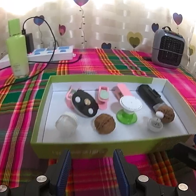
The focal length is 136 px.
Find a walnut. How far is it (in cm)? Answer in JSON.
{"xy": [104, 123], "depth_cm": 17.4}
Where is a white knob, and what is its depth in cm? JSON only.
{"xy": [154, 124], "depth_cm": 18.6}
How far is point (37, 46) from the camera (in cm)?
48.1
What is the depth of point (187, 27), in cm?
40.2
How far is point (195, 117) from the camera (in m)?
0.175
